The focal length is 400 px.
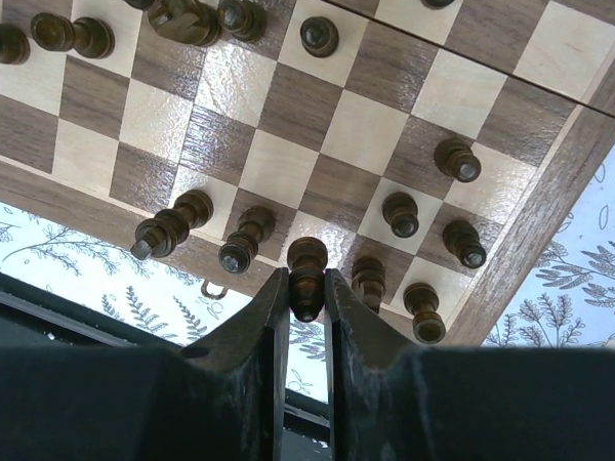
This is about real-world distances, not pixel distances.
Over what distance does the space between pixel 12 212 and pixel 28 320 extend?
79 millimetres

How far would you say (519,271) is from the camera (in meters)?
0.19

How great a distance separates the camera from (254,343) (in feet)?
0.26

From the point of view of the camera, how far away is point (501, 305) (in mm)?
200

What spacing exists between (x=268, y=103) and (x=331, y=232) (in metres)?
0.07

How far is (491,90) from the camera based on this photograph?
6.52 inches

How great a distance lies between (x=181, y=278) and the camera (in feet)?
0.80

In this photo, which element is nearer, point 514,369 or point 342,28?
point 514,369

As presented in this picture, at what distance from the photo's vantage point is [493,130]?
17.1 centimetres

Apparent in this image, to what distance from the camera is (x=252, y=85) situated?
6.92 inches

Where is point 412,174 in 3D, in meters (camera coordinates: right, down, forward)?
(0.048, -0.025, 0.182)

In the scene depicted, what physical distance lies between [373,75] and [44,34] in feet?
0.42

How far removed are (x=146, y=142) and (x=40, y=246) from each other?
0.12 m

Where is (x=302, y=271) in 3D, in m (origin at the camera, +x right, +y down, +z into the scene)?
(-0.002, 0.015, 0.146)

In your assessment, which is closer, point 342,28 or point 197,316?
point 342,28

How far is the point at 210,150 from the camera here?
0.617ft

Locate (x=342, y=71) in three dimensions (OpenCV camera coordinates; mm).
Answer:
(15, -68, 170)

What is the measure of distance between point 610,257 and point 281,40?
0.660 feet

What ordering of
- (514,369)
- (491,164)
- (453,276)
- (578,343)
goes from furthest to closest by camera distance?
(578,343) > (453,276) > (491,164) > (514,369)

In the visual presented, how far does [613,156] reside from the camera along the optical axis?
193 millimetres

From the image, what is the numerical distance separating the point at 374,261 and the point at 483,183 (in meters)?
0.06

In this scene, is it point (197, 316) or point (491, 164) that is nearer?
point (491, 164)

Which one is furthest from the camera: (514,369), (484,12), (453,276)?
(453,276)
